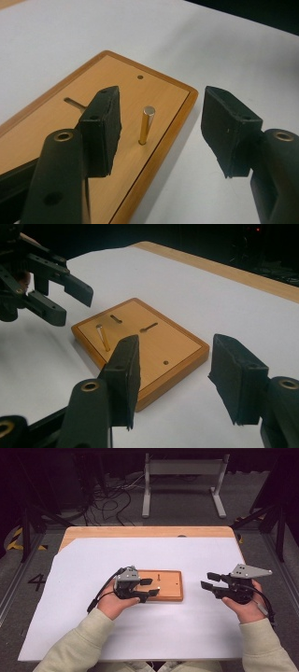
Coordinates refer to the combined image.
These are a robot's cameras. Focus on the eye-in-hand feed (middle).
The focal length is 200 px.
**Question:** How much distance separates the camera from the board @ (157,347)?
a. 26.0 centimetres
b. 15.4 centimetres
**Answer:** a. 26.0 centimetres

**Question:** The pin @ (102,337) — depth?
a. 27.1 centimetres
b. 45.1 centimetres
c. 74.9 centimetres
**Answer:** a. 27.1 centimetres

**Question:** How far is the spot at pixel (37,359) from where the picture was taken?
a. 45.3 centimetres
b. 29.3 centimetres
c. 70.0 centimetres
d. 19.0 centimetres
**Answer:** b. 29.3 centimetres

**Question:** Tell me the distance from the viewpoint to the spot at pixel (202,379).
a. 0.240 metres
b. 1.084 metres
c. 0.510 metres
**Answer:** a. 0.240 metres

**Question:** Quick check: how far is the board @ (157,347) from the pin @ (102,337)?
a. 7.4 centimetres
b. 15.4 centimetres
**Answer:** a. 7.4 centimetres

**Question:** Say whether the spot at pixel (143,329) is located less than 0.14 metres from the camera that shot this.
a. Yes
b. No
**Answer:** b. No

